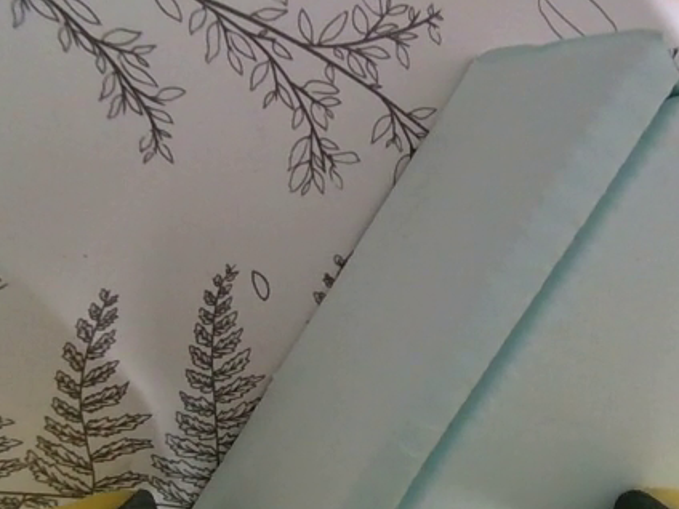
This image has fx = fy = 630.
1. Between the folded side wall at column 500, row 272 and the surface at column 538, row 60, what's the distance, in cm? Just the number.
3.5
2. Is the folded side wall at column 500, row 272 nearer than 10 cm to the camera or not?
Yes.
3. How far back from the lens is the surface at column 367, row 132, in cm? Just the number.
9.9
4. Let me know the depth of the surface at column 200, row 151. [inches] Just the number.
3.6
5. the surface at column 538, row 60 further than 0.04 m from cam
Yes.
